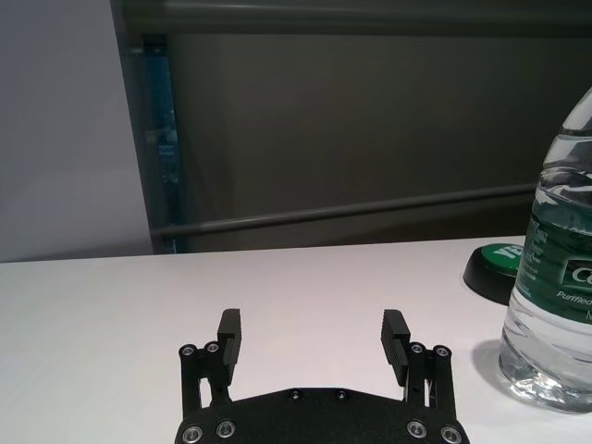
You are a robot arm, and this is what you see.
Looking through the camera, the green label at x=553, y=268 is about 21 cm away.
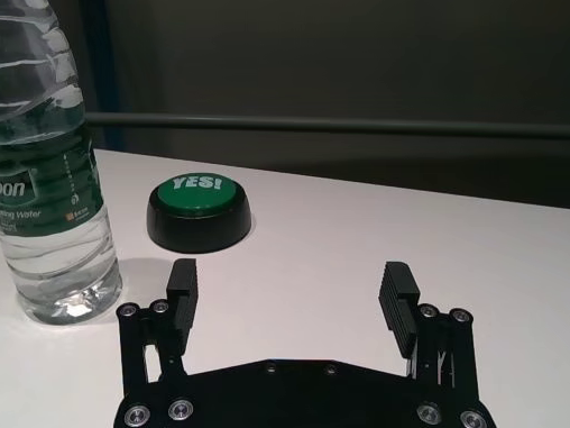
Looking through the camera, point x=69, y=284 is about 27 cm away.
